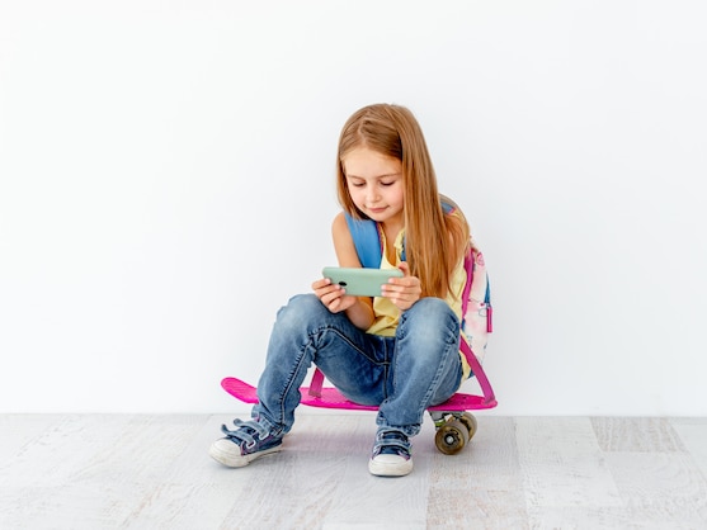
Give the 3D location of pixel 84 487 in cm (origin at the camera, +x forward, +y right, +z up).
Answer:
(205, -45, -37)

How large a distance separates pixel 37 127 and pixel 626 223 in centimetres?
118

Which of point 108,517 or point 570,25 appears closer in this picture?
point 108,517

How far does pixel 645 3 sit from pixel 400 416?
2.96 ft

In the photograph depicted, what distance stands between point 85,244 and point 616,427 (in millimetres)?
1108

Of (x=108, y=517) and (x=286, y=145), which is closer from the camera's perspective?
(x=108, y=517)

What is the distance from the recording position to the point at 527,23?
2331 millimetres

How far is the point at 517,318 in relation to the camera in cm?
243

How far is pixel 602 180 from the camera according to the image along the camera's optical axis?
2.38 metres

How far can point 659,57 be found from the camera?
233cm

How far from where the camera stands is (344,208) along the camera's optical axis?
2.26m

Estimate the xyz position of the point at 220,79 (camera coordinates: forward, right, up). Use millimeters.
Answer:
(2413, -260, 363)

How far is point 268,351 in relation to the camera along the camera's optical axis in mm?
2178

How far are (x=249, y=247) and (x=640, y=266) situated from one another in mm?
768

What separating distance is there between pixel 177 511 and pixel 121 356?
0.66 meters

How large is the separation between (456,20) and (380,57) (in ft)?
0.53

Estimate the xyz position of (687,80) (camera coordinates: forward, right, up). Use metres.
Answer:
(2.33, 0.63, 0.35)

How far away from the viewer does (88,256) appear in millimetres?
2501

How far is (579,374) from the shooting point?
8.01 ft

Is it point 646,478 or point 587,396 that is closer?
point 646,478

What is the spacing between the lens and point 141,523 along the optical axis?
73.9 inches
